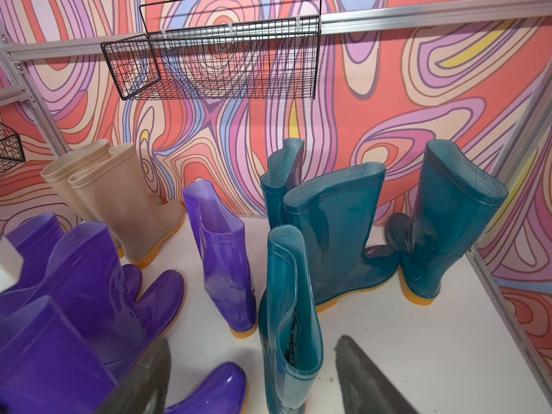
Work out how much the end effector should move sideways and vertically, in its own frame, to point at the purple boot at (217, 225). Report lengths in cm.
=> 5.4 centimeters left, 8.0 centimeters down.
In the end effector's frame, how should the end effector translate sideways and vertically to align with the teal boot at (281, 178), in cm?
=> 3.8 centimeters right, 4.9 centimeters down.
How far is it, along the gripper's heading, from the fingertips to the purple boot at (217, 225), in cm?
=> 22.7 centimeters.
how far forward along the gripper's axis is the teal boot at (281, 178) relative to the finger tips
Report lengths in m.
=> 0.319 meters.
